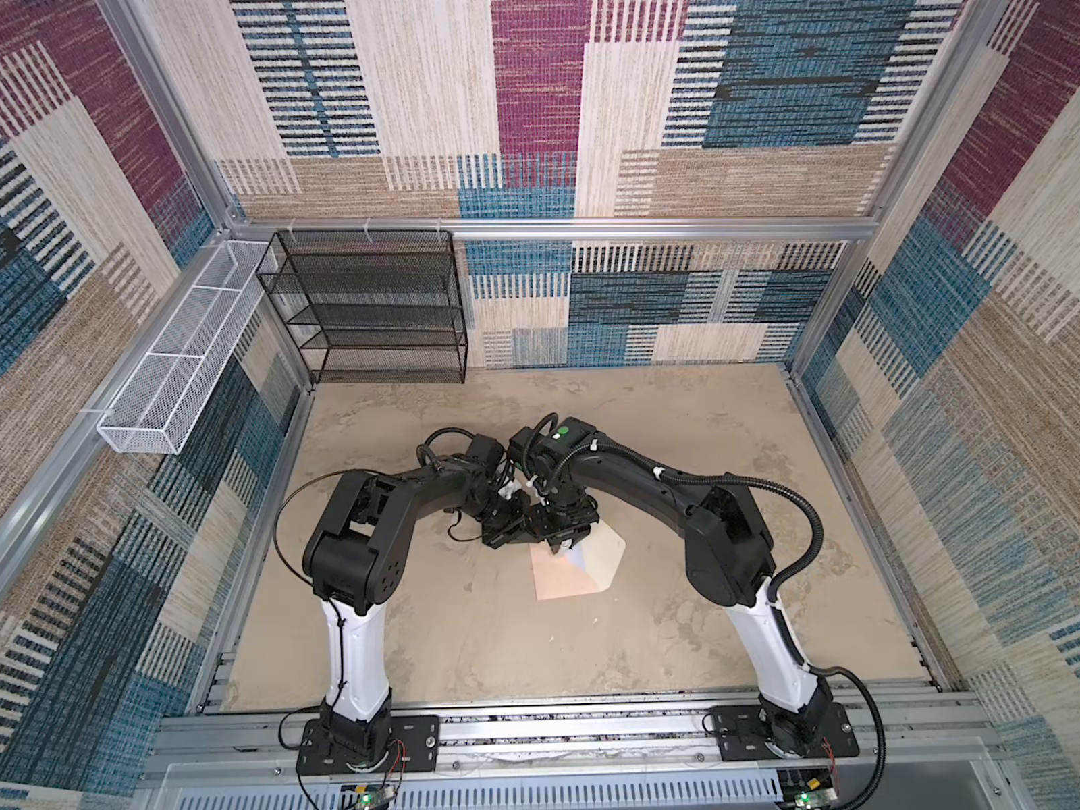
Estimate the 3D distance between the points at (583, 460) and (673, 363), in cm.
70.6
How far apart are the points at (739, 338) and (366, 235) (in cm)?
85.0
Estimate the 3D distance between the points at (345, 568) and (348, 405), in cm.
71.3
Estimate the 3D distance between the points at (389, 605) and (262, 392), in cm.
53.5
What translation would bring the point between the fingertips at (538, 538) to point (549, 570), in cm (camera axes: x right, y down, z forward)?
1.8, 4.9, -3.2
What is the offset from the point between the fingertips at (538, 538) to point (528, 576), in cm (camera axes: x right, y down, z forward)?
-1.8, 6.0, -3.4
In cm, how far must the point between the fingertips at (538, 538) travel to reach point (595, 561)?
11.0
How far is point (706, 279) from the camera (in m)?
1.092
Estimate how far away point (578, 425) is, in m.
0.700
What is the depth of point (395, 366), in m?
1.234
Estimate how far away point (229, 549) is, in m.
0.952
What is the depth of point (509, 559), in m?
0.936
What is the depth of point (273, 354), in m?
1.137
